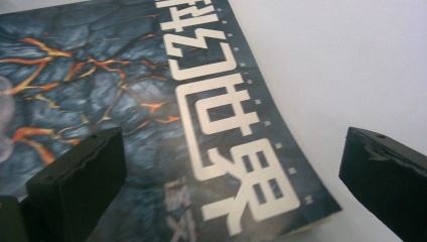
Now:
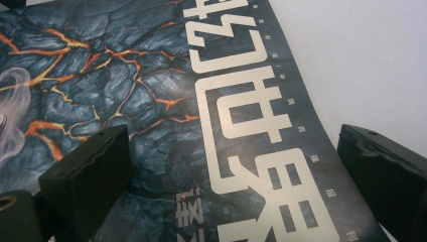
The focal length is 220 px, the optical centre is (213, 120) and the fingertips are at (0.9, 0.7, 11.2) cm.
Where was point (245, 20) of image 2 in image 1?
[216, 34]
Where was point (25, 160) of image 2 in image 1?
[15, 165]
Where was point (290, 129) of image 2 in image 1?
[258, 124]
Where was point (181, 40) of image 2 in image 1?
[161, 51]
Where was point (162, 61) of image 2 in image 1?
[145, 69]
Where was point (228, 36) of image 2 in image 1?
[202, 48]
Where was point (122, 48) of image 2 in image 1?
[105, 58]
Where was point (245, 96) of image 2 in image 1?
[219, 98]
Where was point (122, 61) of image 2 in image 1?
[106, 70]
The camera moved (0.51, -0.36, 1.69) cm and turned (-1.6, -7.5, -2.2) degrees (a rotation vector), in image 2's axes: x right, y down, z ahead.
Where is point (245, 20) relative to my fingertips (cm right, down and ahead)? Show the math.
In image 1: (216, 34)
Lens distortion: small
Without the rotation = (216, 34) rotated by (1.6, 7.5, 2.2) degrees = (249, 27)
Parallax in y = 27 − 20 = 7 px, too small to triangulate
Depth by eye ≈ 13.0 cm
Right of the camera = (x − centre x) × depth / focal length = (245 − 213) × 13.0 / 220 = 1.9 cm
Down from the camera = (y − centre y) × depth / focal length = (20 − 120) × 13.0 / 220 = -5.9 cm
Offset = (right, down, depth) − fingertips = (1.9, -5.9, 13.0) − (0.9, 0.7, 11.2) = (1.0, -6.6, 1.8) cm
Between the fingers? no
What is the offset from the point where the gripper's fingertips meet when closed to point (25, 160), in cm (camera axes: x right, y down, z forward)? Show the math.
In image 1: (15, 165)
Lens distortion: small
Without the rotation = (15, 165) rotated by (1.6, 7.5, 2.2) degrees = (61, 148)
Parallax in x = 61 − 25 = 36 px
Pixels from centre = 61 − 213 = -152 px
Depth = (focal length × move right − pixels from centre × move ahead) / parallax = (220 × 0.51 − (-152) × 1.69) / 36 = (112.2 − (-256.88)) / 36 = 369.08 / 36 = 10.3 cm
Right of the camera = (x − centre x) × depth / focal length = (25 − 213) × 10.3 / 220 = -8.8 cm
Down from the camera = (y − centre y) × depth / focal length = (160 − 120) × 10.3 / 220 = 1.9 cm
Offset = (right, down, depth) − fingertips = (-8.8, 1.9, 10.3) − (0.9, 0.7, 11.2) = (-9.7, 1.2, -0.9) cm
Between the fingers? no
